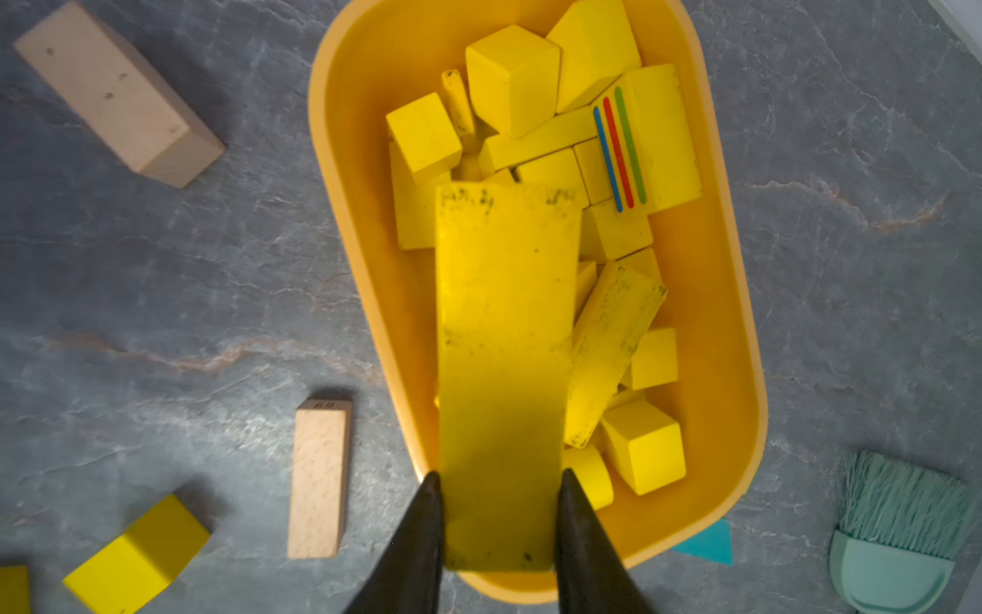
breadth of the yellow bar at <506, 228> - 0.03 m.
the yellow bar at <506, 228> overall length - 0.09 m.
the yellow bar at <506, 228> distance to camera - 0.07 m.
